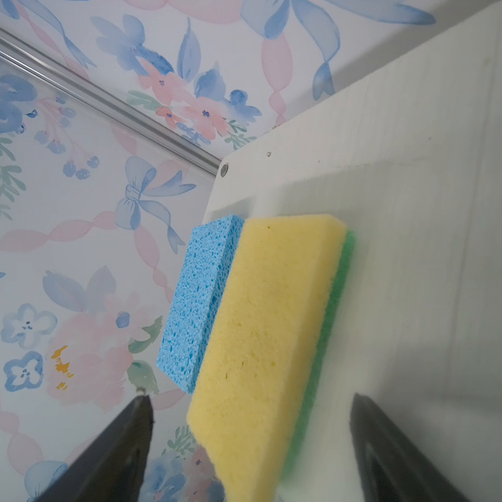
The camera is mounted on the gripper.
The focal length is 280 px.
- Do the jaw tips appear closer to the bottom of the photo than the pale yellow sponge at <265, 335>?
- Yes.
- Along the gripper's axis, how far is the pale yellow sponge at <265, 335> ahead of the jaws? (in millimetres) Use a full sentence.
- The pale yellow sponge at <265, 335> lies ahead of the gripper tips, along the gripper axis, by 38mm.
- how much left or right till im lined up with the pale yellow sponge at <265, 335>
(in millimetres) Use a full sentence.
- The TCP must translate sideways to align with the pale yellow sponge at <265, 335>, by 8mm to the right.
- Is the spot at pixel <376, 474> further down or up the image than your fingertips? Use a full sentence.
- The spot at pixel <376, 474> is further down in the image.
